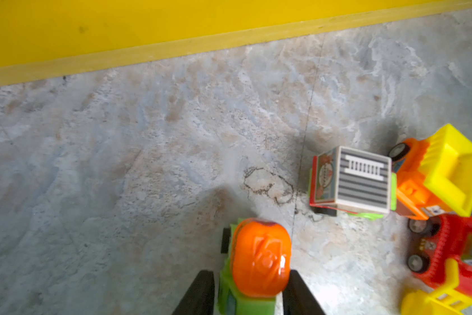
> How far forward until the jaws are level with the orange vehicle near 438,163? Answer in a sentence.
Moving straight along its axis, the tool tip reaches the level of the orange vehicle near 438,163 after 2.8 cm.
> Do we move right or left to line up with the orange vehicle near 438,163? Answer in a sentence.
Compared with the jaws, the orange vehicle near 438,163 is off to the right.
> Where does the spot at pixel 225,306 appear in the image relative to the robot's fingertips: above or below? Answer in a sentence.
The spot at pixel 225,306 appears below the robot's fingertips in the image.
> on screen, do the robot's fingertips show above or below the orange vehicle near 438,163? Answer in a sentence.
The robot's fingertips appear below the orange vehicle near 438,163 in the camera image.
